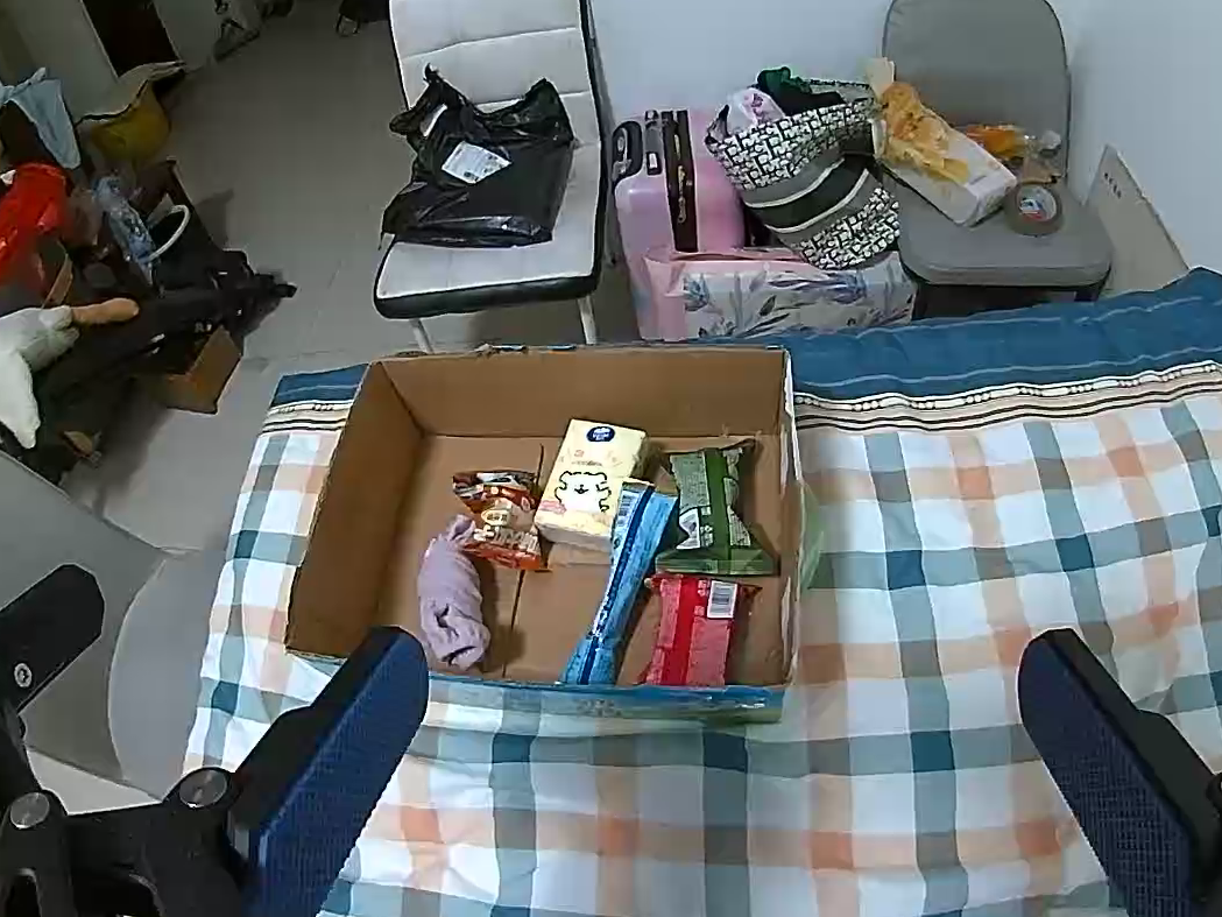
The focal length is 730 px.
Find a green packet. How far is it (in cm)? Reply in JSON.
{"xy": [715, 543], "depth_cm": 48.0}
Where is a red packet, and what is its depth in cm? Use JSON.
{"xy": [703, 612], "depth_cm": 46.5}
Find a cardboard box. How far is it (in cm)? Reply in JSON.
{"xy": [424, 422], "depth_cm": 58.1}
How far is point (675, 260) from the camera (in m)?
1.210
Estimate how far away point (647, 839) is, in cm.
39.9
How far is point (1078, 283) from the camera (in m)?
1.119
